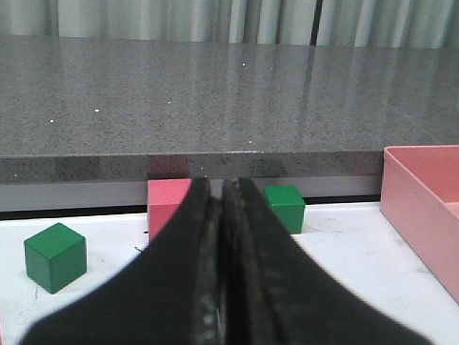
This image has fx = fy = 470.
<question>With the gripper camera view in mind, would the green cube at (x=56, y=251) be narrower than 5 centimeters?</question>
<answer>No</answer>
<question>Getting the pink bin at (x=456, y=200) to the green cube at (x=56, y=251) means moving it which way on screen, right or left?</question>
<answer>Left</answer>
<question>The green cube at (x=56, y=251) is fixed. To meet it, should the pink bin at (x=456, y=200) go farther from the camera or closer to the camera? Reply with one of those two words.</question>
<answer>Closer</answer>
